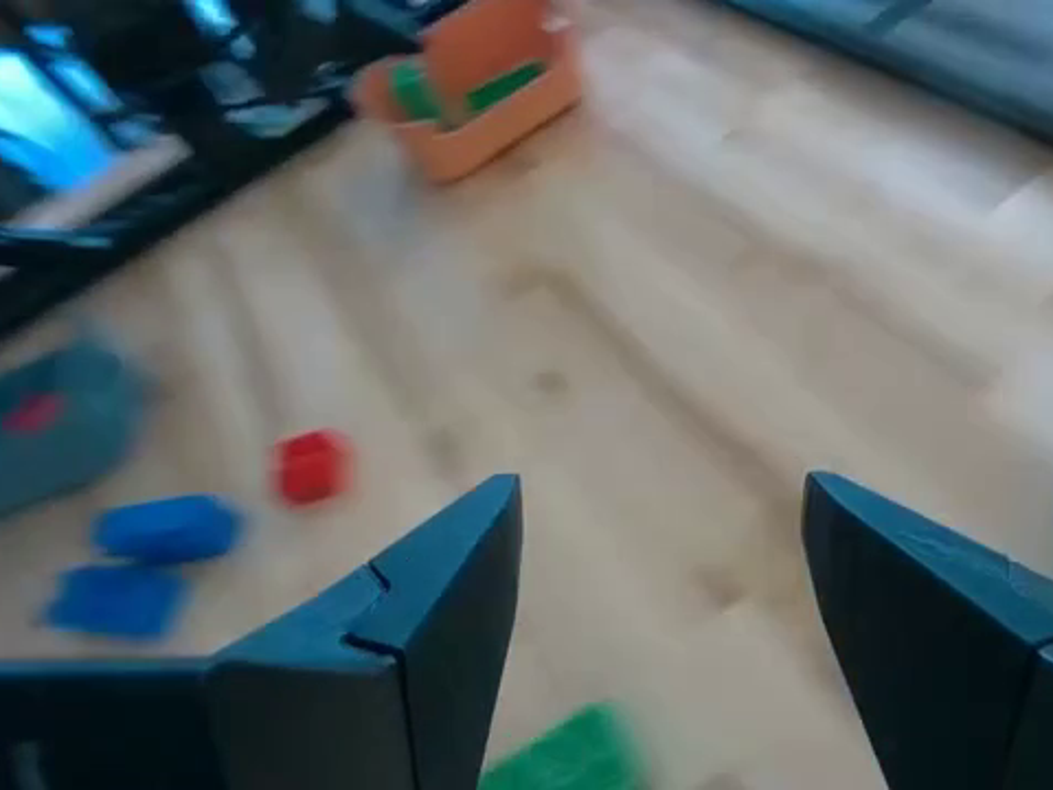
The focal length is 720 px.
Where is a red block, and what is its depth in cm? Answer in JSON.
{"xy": [312, 453], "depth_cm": 37.8}
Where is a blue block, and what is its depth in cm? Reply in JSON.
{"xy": [185, 527], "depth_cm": 35.5}
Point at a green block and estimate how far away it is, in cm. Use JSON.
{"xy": [580, 758], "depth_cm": 25.4}
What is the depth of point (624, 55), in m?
0.53
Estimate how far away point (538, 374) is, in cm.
38.6
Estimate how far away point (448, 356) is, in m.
0.41
